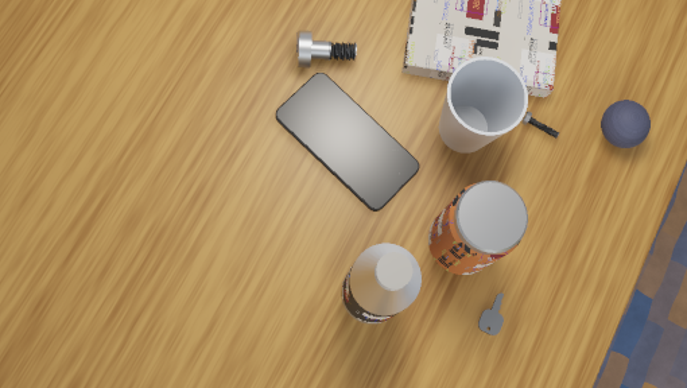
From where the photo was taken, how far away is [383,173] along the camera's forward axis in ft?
2.934

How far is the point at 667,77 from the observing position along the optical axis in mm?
953

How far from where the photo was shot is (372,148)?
89.9 centimetres

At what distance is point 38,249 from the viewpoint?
2.821 ft

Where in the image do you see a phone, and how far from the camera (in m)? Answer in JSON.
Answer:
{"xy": [348, 142], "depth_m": 0.899}

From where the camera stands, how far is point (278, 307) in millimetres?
865

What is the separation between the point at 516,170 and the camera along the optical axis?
3.002ft

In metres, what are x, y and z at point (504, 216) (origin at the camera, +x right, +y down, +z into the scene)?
(0.142, 0.020, 0.764)

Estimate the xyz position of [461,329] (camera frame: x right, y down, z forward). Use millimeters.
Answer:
(118, 135, 874)

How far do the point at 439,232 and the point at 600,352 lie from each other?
0.716 ft

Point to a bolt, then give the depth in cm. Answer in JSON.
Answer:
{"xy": [321, 50], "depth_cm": 89.7}

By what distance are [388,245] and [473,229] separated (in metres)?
0.075

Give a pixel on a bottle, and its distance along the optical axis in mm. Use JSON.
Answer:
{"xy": [380, 283], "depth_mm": 713}

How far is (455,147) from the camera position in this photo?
898 millimetres

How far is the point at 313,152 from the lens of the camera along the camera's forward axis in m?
0.894
